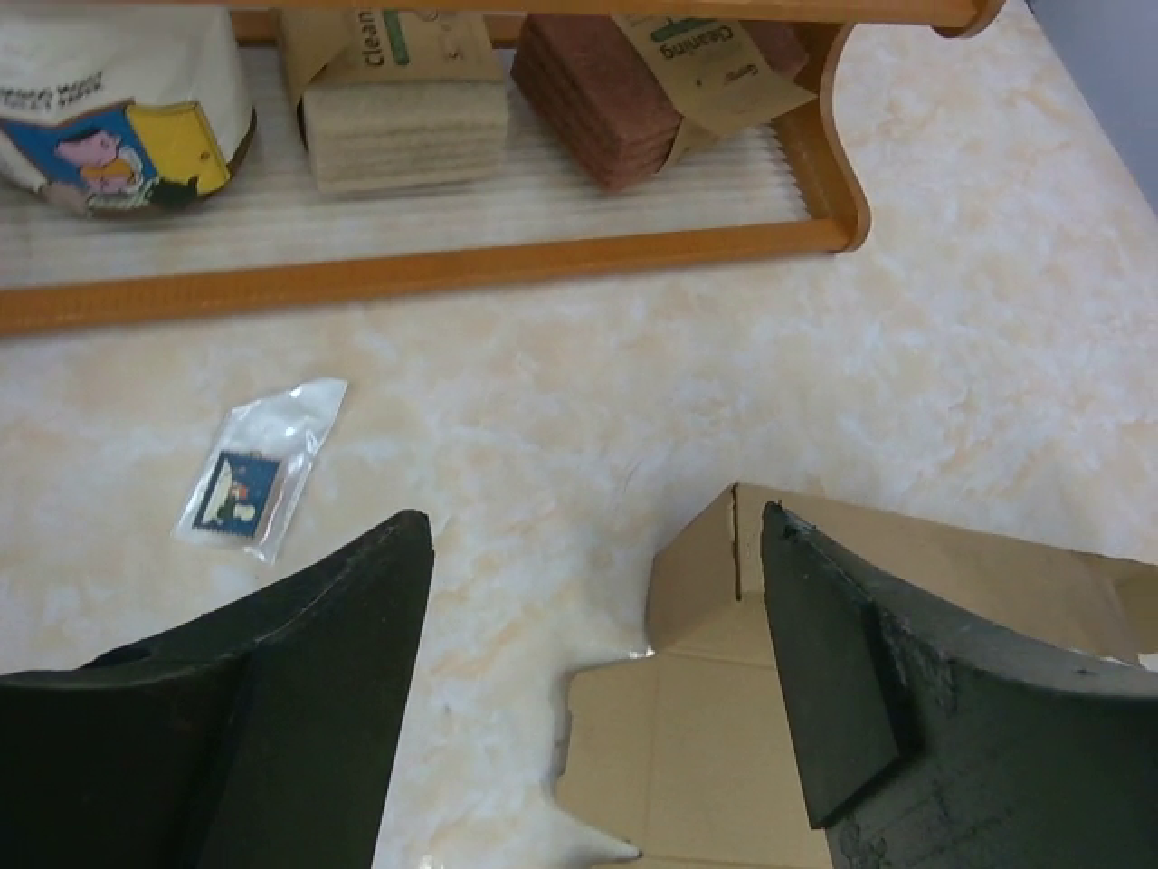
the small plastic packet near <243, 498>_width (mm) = 46
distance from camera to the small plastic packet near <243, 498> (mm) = 323
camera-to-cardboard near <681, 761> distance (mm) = 338
